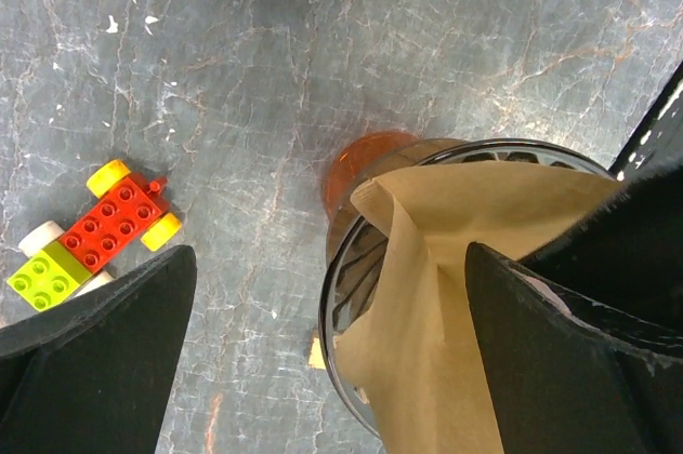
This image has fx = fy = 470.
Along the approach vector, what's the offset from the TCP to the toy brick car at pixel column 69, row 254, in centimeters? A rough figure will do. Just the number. 8
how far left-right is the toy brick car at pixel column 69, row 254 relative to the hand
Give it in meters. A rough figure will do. left by 0.17
